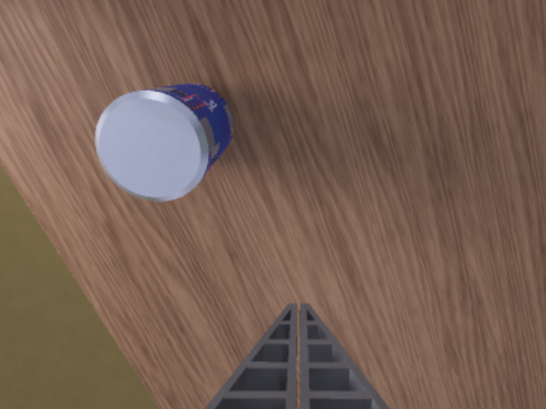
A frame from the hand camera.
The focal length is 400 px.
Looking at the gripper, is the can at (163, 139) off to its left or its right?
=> left
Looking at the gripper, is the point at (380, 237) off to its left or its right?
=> right
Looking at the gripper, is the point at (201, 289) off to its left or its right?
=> left
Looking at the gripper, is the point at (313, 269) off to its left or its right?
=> right
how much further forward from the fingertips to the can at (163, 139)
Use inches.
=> ~3.8 inches
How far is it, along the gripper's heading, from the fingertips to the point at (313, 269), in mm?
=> ~221 millimetres
